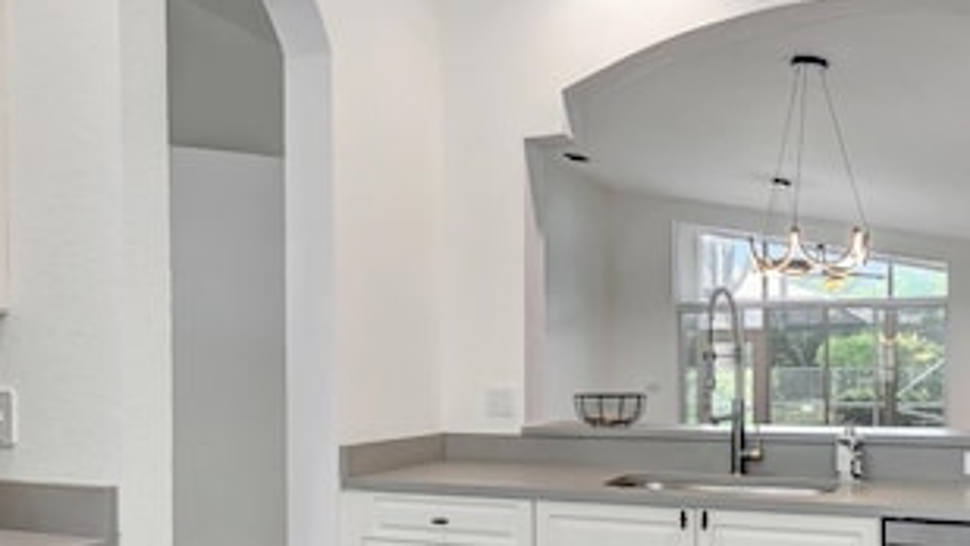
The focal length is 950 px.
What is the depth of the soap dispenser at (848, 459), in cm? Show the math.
Edge pixels: (849, 426), (849, 485)
Actual size: about 19.0 cm
Apparent size = 485 - 426 = 59 px
Distance = focal length * actual size / apparent size = 950 * 19.0 / 59 = 305.9 cm
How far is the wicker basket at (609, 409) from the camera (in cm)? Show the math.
Edge pixels: (574, 409), (645, 408)
Actual size: about 26.2 cm
Apparent size = sqrt((645 - 574)^2 + (409 - 408)^2) = 71 px
Distance = focal length * actual size / apparent size = 950 * 26.2 / 71 = 350.6 cm
